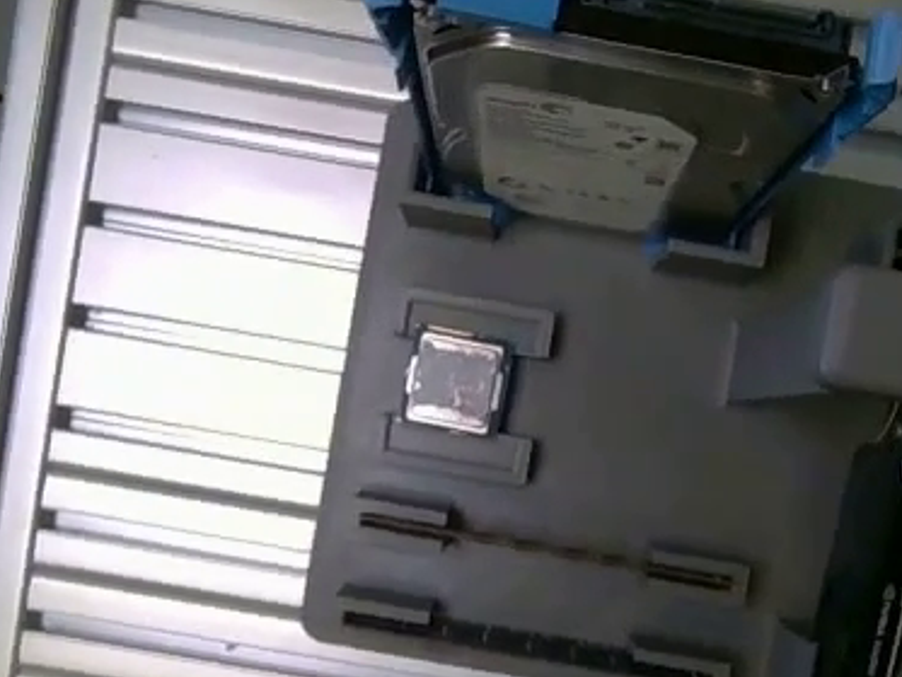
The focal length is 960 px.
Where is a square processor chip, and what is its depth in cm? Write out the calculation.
Location: (453, 390)
Edge pixels: (407, 371), (504, 392)
Apparent size = sqrt((504 - 407)^2 + (392 - 371)^2) = 99 px
Real size: about 3.6 cm
Depth = focal length * real size / apparent size = 960 * 3.6 / 99 = 34.9 cm
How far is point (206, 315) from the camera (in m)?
0.36
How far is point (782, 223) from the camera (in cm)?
36.0
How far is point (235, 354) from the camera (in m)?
0.37
